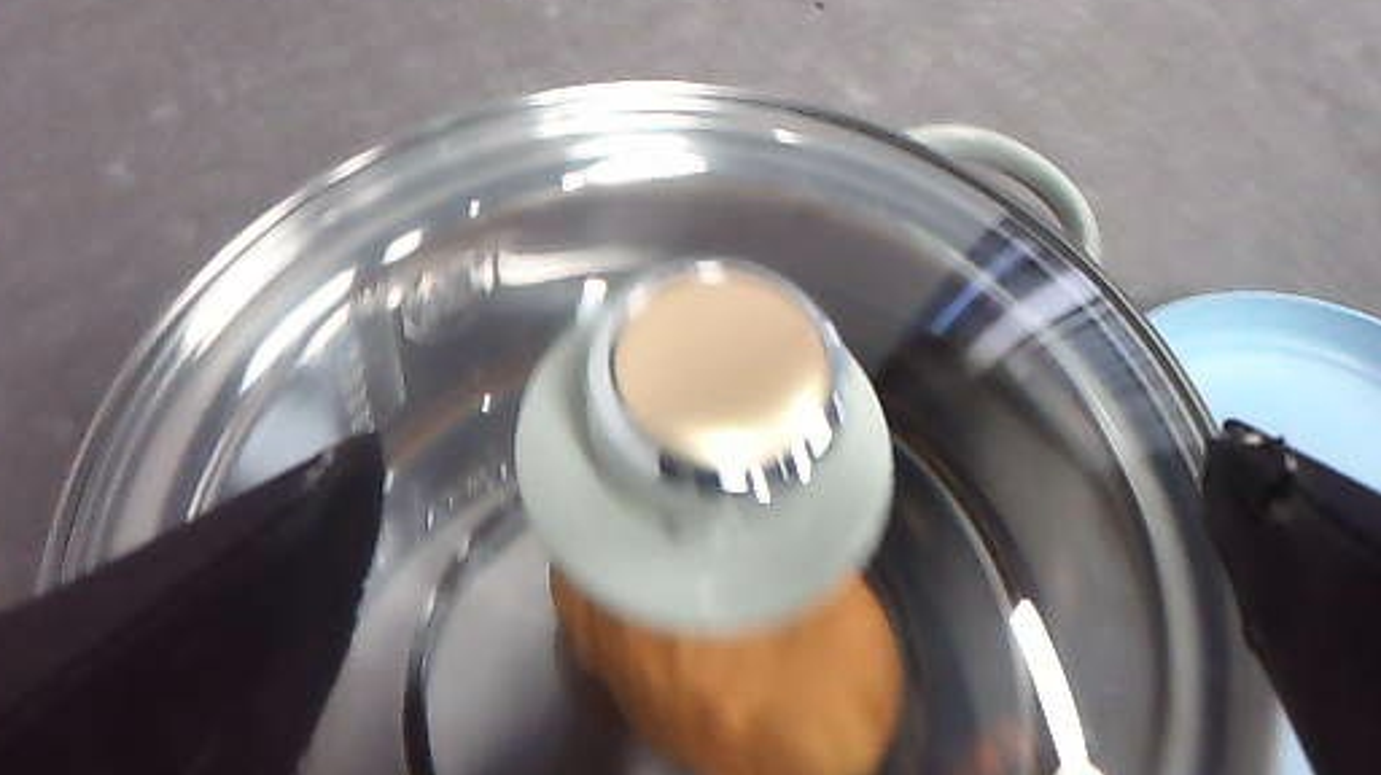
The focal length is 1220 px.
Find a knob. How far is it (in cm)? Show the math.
Location: (703, 445)
Edge pixels: (600, 308), (807, 610)
Span in pixels = √((807 − 600)² + (610 − 308)²) = 366 px
Physical span ≈ 6.6 cm
Distance from the camera = focal length × physical span / span in pixels = 1220 × 6.6 / 366 = 22.0 cm
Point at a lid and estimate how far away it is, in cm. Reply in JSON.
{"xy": [650, 464], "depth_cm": 21.0}
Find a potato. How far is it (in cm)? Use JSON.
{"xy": [741, 706], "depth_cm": 27.2}
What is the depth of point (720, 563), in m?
0.22
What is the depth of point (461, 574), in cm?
34.0
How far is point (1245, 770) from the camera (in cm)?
24.5
